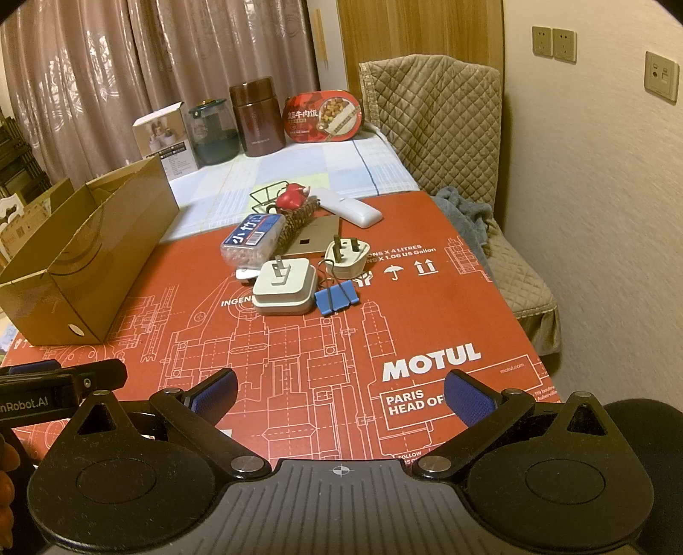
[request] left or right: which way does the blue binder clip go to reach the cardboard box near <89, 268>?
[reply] left
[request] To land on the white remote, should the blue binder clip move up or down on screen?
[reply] up
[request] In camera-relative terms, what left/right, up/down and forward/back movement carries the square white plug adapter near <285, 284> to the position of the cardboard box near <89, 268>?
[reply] 267 mm left, then 23 mm up, then 7 mm back
